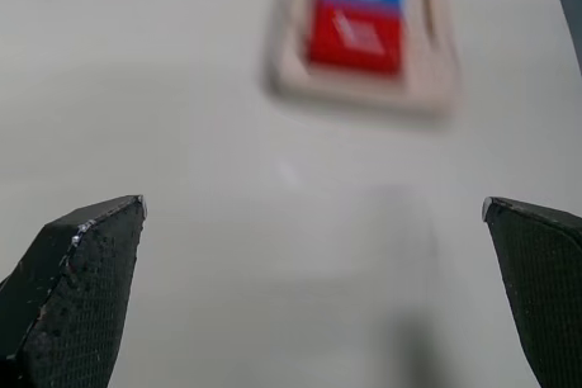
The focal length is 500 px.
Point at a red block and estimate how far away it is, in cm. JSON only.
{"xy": [350, 36], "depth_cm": 16.9}
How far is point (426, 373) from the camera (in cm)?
11.1
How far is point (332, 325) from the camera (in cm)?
11.6
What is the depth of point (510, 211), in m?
0.09
